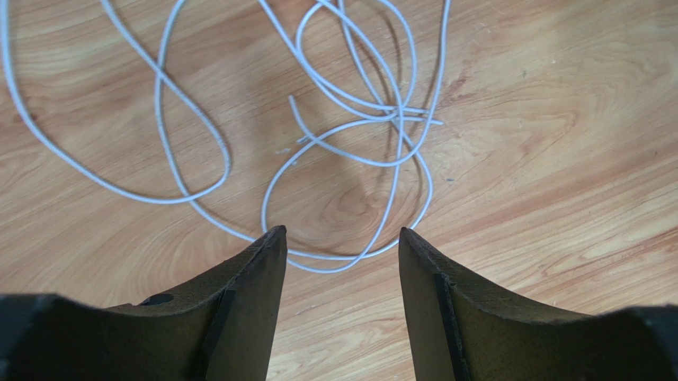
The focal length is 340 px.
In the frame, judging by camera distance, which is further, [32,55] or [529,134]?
[529,134]

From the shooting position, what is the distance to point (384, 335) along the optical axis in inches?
8.60

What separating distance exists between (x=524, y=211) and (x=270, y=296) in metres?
0.153

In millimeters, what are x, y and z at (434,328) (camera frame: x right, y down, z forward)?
(24, 35, 90)

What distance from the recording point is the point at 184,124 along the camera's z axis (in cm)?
15.8

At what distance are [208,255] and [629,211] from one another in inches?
9.67

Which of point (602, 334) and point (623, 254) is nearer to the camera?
point (602, 334)

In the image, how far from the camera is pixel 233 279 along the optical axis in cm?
8.7

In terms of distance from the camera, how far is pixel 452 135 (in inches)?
6.87

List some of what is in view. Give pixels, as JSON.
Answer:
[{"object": "white cable", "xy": [351, 124]}]

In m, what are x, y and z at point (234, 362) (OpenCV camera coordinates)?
(-0.025, 0.039, 0.079)

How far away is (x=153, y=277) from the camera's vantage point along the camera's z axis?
0.185m

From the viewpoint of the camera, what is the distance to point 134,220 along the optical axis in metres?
0.172

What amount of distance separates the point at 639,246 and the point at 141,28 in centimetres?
29.9

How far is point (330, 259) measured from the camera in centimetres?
19.4

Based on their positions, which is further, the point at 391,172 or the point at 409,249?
the point at 391,172

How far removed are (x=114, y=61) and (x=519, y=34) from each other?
183mm

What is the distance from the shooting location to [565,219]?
0.201 m
